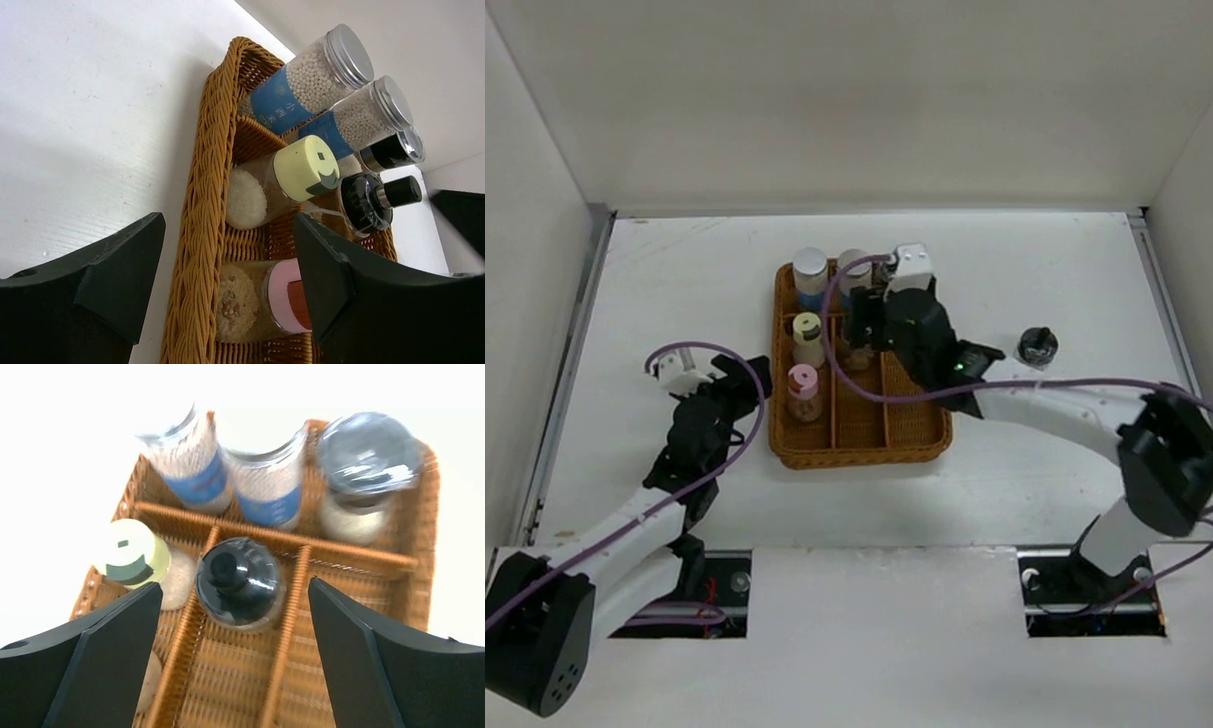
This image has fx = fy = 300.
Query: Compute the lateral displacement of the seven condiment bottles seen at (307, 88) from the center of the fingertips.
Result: Just about 2.8 in right.
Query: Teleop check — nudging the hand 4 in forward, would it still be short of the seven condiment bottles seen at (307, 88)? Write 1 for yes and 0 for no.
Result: 1
